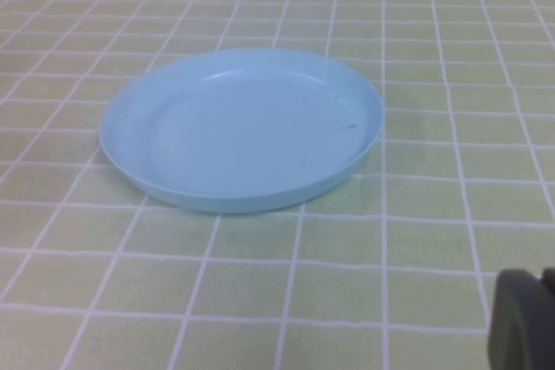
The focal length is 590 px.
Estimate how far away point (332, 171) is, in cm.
39.0
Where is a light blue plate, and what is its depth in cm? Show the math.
Pixel: (149, 167)
Endpoints: (100, 131), (379, 131)
Size in pixels = 379 − 100 = 279 px
Physical size ≈ 18.8 cm
Depth = focal length × physical size ÷ size in pixels = 590 × 18.8 ÷ 279 = 39.8 cm
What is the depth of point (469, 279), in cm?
31.8
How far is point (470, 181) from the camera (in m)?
0.384
